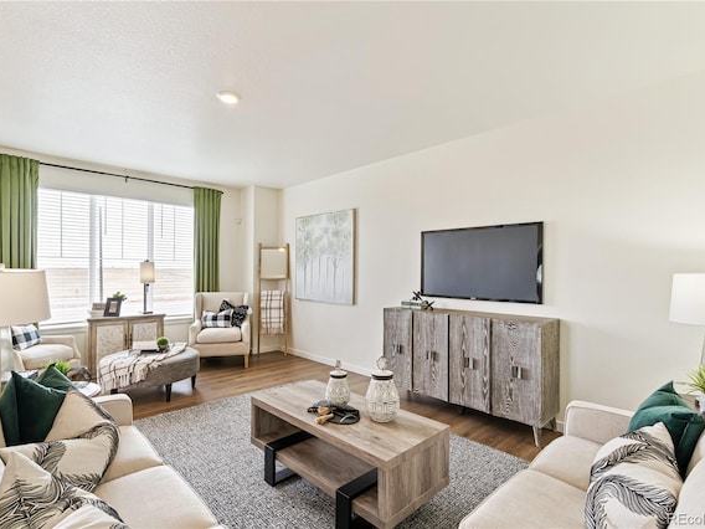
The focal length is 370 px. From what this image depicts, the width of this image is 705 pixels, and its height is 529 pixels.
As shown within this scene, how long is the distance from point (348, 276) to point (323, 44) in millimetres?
3108

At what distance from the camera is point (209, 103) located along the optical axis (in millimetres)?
2893

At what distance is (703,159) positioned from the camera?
8.20 ft

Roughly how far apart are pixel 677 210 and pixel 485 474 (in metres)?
2.21

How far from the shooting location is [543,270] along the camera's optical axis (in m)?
3.22

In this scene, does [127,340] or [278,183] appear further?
[278,183]

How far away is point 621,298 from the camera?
2.82 m

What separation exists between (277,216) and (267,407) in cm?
420

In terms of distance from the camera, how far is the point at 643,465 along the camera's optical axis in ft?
3.75

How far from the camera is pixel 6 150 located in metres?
4.08

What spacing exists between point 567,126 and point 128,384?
4.48 metres

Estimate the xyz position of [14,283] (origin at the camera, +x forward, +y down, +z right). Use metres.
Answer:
(1.74, 0.09, -1.58)

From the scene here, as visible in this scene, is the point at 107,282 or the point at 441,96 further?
the point at 107,282

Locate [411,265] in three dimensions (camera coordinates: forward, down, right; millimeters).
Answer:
(4227, 7, 663)

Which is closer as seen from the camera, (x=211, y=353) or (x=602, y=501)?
(x=602, y=501)

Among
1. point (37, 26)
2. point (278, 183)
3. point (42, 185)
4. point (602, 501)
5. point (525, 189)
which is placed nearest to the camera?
point (602, 501)

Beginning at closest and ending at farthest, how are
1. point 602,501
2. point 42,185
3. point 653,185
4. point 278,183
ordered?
point 602,501
point 653,185
point 42,185
point 278,183

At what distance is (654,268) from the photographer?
105 inches

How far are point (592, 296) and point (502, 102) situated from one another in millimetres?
1669

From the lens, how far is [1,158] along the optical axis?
4013mm

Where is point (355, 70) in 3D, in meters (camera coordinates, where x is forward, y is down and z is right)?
(2.43, -1.26, 0.02)

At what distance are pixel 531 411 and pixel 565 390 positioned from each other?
0.45 metres

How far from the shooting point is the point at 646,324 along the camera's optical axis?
2.70 m
